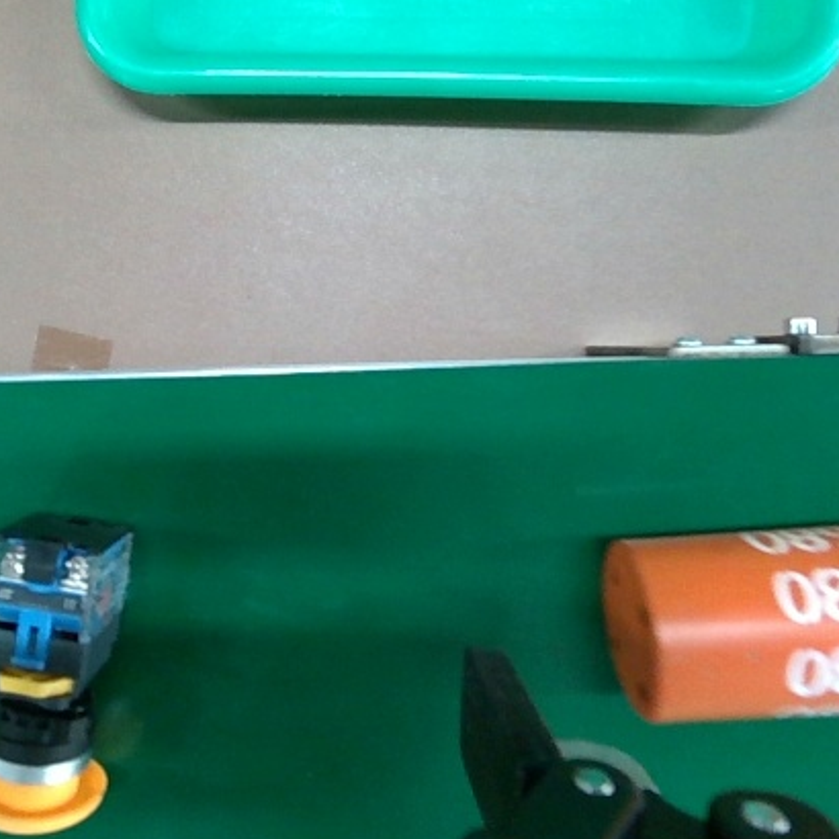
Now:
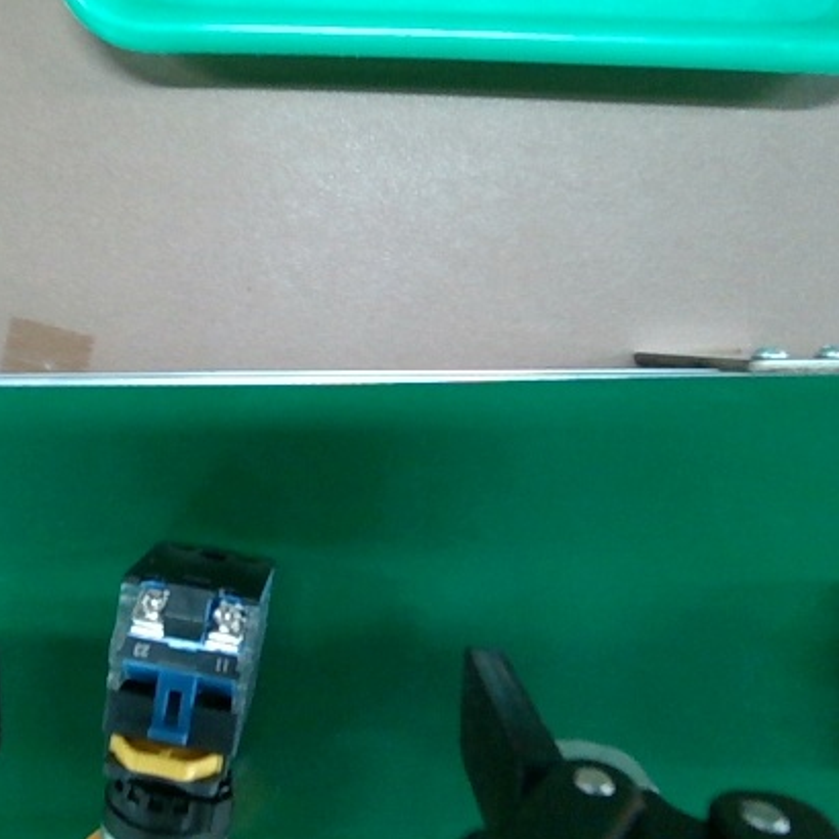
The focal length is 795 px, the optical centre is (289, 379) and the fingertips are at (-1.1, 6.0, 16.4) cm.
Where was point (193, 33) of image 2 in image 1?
[197, 77]
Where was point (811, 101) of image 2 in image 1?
[731, 127]
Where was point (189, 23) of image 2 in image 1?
[193, 68]
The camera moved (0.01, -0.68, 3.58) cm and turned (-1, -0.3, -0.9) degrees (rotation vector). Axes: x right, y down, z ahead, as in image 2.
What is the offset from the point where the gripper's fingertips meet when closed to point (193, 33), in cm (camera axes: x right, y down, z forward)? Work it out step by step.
Same point in image 1: (197, 77)
Lens distortion: small
Corrected for the turn = (197, 77) rotated by (1, 0.3, 0.9) degrees = (205, 60)
Parallax in y = 60 - 33 = 27 px
Pixels from centre = 60 - 379 = -319 px
Depth = (focal length * move down - pixels from centre * move ahead) / parallax = (795 * (-0.68) - (-319) * 3.58) / 27 = (-540.6 - (-1142.02)) / 27 = 601.42 / 27 = 22.3 cm
Right of the camera = (x - centre x) * depth / focal length = (193 - 289) * 22.3 / 795 = -2.7 cm
Down from the camera = (y - centre y) * depth / focal length = (33 - 379) * 22.3 / 795 = -9.7 cm
From the fingertips = (right, down, depth) - fingertips = (-2.7, -9.7, 22.3) - (-1.1, 6.0, 16.4) = (-1.6, -15.7, 5.9) cm
Between the fingers? no
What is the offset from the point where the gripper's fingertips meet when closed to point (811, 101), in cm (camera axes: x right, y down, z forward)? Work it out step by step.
Same point in image 1: (731, 127)
Lens distortion: small
Corrected for the turn = (731, 127) rotated by (1, 0.3, 0.9) degrees = (743, 118)
Parallax in x = 743 - 811 = -68 px
Pixels from centre = 743 - 289 = 454 px
Depth = (focal length * move right - pixels from centre * move ahead) / parallax = (795 * 0.01 - 454 * 3.58) / (-68) = (7.95 - 1625.32) / (-68) = -1617.37 / (-68) = 23.8 cm
Right of the camera ≈ 15.8 cm
Down from the camera ≈ -8.5 cm
From the fingertips = (right, down, depth) - fingertips = (15.8, -8.5, 23.8) - (-1.1, 6.0, 16.4) = (16.9, -14.5, 7.4) cm
Between the fingers? no
